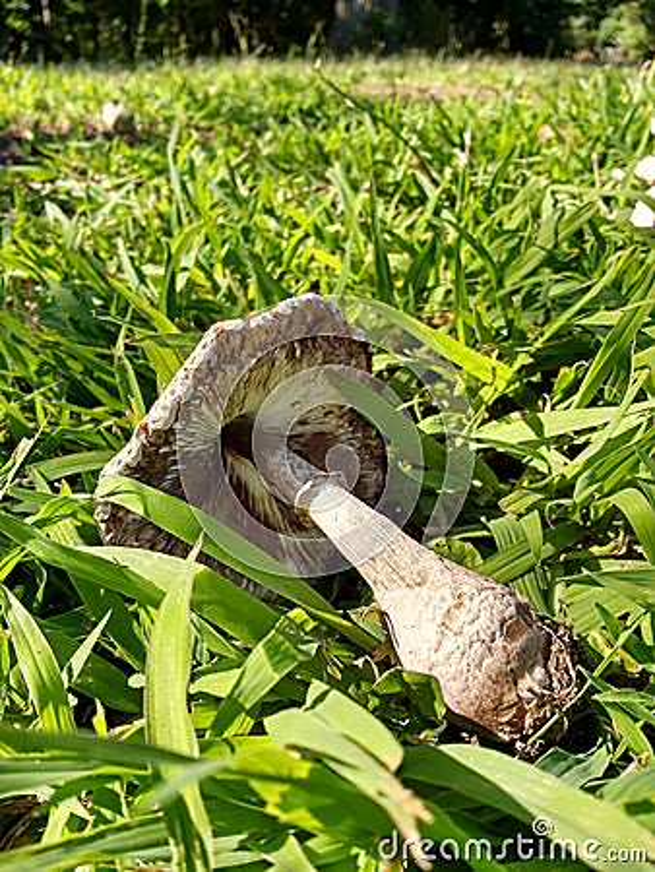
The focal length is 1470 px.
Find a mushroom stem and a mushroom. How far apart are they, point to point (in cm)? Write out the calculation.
Mushroom stem: pixel (440, 609), depth ~ 33.1 cm
Mushroom: pixel (340, 502), depth ~ 36.2 cm
Difference across the image ~ 3.2 cm
Depth difference = 36.2 - 33.1 = 3.1 cm
Total distance = sqrt(difference across the image**2 + depth difference**2) = sqrt(3.2**2 + 3.1**2) = 4.5 cm
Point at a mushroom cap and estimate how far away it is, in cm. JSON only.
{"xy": [239, 415], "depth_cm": 37.7}
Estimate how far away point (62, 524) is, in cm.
37.6
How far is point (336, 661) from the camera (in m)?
0.341
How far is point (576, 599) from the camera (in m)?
0.358
